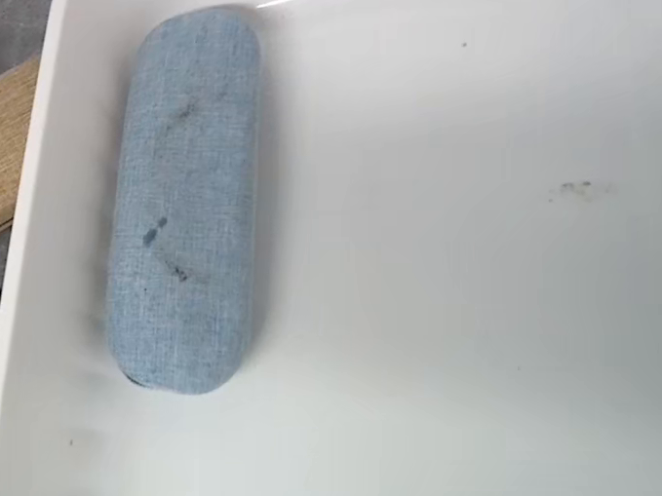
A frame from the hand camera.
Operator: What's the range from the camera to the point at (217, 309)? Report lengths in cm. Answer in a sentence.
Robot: The distance between the lens and the point at (217, 309) is 25.4 cm.
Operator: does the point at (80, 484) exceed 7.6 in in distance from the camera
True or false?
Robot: true
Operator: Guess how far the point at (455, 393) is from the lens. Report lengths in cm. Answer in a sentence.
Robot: From the viewpoint of this photo, the point at (455, 393) is 26.4 cm away.
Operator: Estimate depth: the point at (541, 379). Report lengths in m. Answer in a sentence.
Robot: Along the camera's viewing axis, the point at (541, 379) is 0.262 m out.
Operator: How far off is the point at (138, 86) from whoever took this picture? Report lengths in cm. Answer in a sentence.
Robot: Measured from the camera, the point at (138, 86) is 27.8 cm away.
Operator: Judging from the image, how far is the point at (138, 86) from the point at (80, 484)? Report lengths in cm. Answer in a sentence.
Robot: The segment joining the point at (138, 86) and the point at (80, 484) has a length of 16.0 cm.
